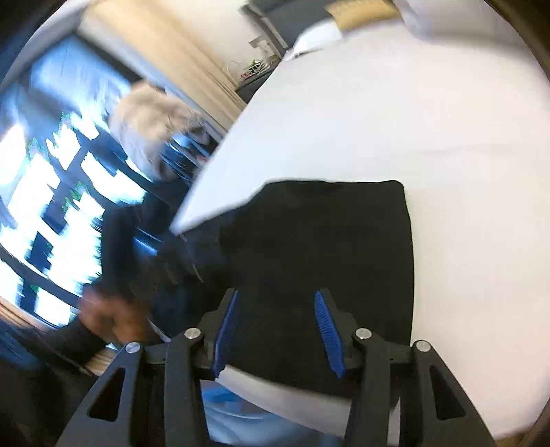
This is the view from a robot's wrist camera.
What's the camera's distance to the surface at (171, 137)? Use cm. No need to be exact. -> around 104 cm
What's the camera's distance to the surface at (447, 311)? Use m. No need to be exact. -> around 0.14 m
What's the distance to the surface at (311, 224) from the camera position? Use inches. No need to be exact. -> around 10 in
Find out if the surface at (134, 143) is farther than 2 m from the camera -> no
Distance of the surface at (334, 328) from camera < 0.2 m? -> yes
